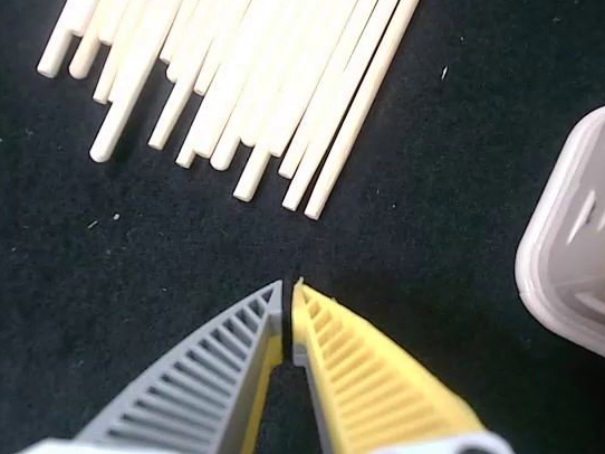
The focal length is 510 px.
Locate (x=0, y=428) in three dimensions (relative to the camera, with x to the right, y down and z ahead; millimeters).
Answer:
(-88, 59, 151)

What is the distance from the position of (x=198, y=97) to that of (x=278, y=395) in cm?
9.6

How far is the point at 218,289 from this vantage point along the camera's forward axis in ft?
0.505

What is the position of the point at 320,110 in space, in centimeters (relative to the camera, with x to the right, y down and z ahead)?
(0.6, -3.7, 16.0)

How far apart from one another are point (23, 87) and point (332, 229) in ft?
0.374

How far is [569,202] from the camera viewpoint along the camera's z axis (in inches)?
5.52

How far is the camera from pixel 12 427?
151 mm

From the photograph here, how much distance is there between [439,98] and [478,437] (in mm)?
111

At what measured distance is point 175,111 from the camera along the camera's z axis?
16.4cm

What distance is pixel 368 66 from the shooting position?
0.162 metres

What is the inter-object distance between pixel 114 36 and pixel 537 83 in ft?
0.453

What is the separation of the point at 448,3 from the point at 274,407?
13.8 cm

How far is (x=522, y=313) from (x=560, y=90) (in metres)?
0.071

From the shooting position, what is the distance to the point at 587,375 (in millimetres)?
141

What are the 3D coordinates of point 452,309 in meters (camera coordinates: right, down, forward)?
(0.044, 0.024, 0.147)

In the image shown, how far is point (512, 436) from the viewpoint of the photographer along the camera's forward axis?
0.139 meters

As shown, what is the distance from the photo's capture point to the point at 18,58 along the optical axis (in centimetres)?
17.4

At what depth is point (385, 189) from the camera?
156mm
